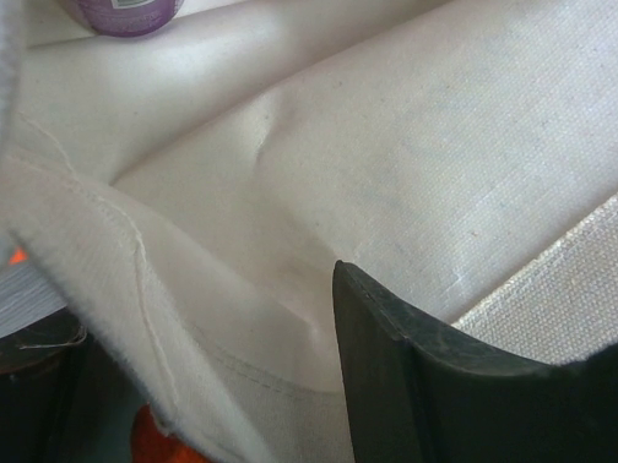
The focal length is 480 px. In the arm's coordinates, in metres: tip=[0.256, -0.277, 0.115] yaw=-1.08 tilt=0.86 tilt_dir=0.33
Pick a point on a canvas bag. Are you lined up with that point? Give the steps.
Canvas bag: pixel (439, 134)
Where the gripper would land, going straight down: (234, 256)
Error right in the picture ~ 0.071 m
Error up in the picture ~ 0.045 m
Picture right, in the arm's axes = (cos(yaw), sin(yaw)) = (cos(-1.08), sin(-1.08)) = (0.471, -0.882)
Picture up, in the arm's axes = (-sin(yaw), cos(yaw)) = (0.882, 0.471)
Move = error right * picture right + error up * picture up = 0.071 * (0.471, -0.882) + 0.045 * (0.882, 0.471) = (0.073, -0.041) m
Target = tip + move = (0.256, -0.277) + (0.073, -0.041) = (0.329, -0.318) m
Length of the move = sqrt(0.073**2 + (-0.041)**2) = 0.084 m
Lined up (within 0.02 m)? 0.084 >= 0.02, so no
